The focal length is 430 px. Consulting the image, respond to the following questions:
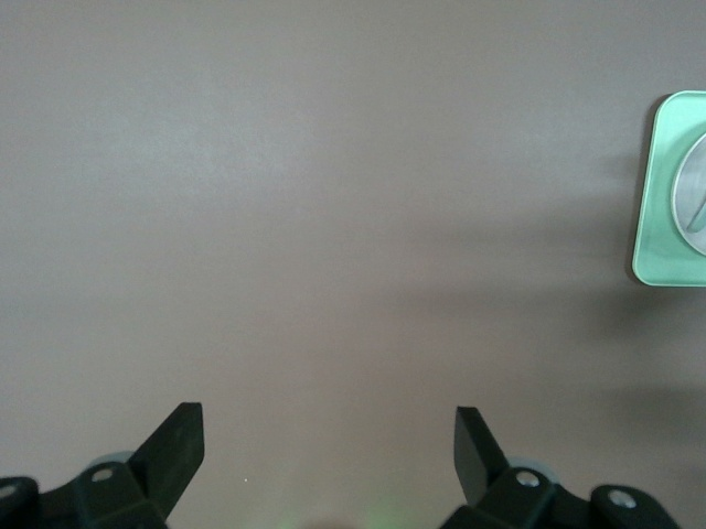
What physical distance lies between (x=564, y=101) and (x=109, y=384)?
0.764 m

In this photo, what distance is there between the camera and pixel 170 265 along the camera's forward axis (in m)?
0.603

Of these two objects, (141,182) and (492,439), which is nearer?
(492,439)

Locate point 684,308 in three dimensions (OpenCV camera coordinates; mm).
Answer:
(487, 58, 629)

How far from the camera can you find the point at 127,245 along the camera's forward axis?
597 millimetres

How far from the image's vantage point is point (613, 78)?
56.8 cm

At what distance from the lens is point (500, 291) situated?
0.619 m

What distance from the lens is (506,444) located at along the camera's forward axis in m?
0.663

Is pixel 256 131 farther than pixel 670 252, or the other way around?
pixel 670 252

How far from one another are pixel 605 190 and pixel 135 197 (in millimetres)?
654

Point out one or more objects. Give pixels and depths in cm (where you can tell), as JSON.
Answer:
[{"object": "tray", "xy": [655, 208], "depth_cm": 59.6}, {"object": "plate", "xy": [693, 193]}]

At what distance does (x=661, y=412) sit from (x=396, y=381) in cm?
41.8

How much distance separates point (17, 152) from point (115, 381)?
0.345m

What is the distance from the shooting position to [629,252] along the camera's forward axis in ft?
2.010

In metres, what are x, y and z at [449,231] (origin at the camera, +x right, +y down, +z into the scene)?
(0.131, -0.052, 0.601)

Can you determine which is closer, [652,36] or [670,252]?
[652,36]

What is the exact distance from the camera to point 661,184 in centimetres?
59.0

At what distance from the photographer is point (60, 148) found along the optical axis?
57.1 centimetres
